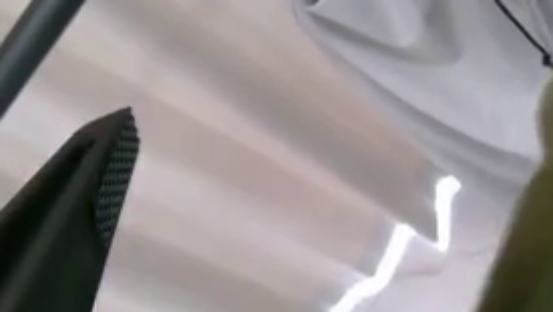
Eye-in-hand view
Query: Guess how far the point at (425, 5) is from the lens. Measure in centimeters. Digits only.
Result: 58
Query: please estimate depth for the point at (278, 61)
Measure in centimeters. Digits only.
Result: 118
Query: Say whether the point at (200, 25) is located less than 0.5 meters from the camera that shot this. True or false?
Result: false
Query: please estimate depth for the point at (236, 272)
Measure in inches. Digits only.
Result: 53
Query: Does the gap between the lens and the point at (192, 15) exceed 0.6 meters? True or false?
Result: true
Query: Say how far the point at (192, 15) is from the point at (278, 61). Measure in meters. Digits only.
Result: 0.19
